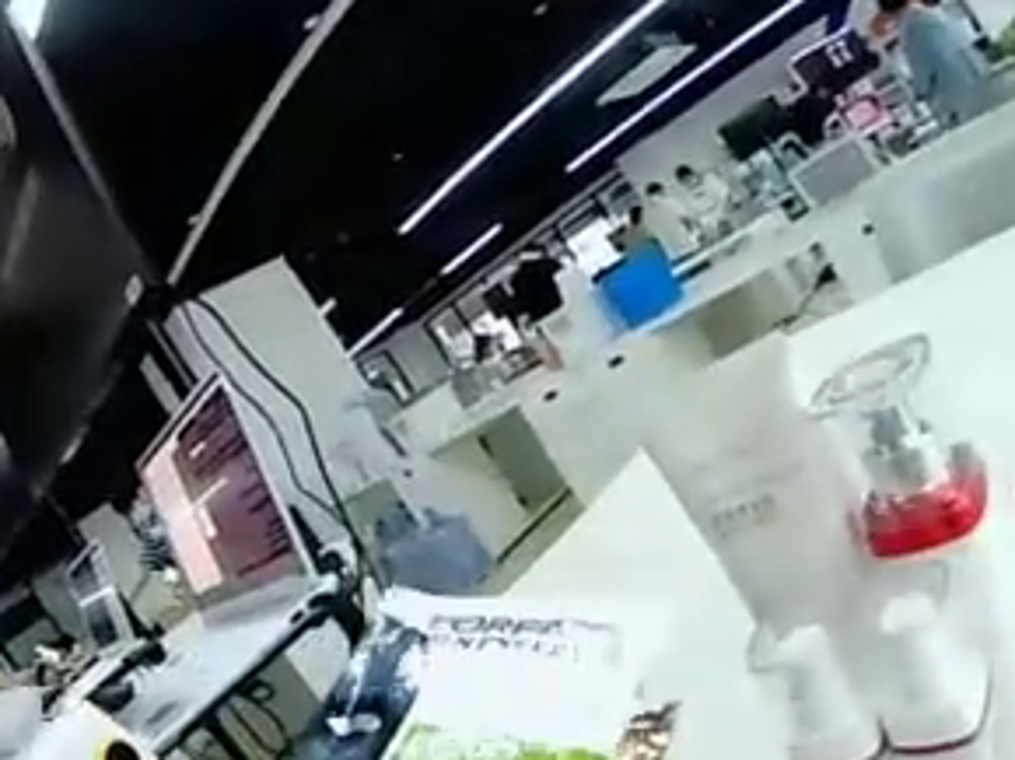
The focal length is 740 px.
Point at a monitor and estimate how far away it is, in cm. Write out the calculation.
Position in the image: (204, 474)
Edge pixels: (174, 417), (256, 591)
Span in pixels = √((256 - 174)² + (591 - 417)²) = 192 px
Real span ≈ 22.3 cm
Distance from the camera = focal length × real span / span in pixels = 740 × 22.3 / 192 = 85.9 cm
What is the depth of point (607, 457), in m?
3.069
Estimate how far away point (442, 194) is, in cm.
523.9
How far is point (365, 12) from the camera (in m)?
2.940
